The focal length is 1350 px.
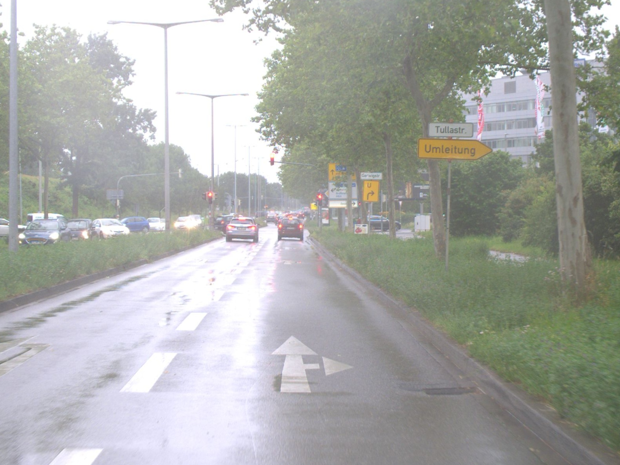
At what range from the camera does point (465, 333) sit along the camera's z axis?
14.8 meters

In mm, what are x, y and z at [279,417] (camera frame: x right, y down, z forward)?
(-230, 1381, 10148)

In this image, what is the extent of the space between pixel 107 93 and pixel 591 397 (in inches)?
2809

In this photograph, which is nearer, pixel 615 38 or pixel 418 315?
pixel 615 38

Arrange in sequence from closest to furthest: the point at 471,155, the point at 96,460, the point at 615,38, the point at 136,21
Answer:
the point at 96,460 → the point at 615,38 → the point at 471,155 → the point at 136,21

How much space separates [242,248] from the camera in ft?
258

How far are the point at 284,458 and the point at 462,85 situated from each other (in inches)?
1027

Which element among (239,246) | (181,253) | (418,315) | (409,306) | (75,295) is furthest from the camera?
(239,246)

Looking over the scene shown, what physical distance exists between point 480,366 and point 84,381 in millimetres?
3724

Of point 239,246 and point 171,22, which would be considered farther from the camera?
point 239,246

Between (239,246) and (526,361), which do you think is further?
(239,246)

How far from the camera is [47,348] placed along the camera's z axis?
14.9 metres

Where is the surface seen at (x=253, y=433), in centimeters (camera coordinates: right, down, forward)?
(-39, 136, 921)

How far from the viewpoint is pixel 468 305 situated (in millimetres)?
17268

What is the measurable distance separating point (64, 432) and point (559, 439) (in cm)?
337

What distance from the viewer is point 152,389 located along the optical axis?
1161 cm

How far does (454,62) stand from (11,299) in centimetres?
1403

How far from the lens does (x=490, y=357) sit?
12.6 metres

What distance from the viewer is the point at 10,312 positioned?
66.2 feet

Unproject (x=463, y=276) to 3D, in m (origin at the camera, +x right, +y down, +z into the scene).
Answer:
(2.42, 0.69, 21.42)

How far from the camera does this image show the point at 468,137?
2249cm

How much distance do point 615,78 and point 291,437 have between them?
12.0 feet

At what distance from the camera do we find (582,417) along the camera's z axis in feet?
28.4
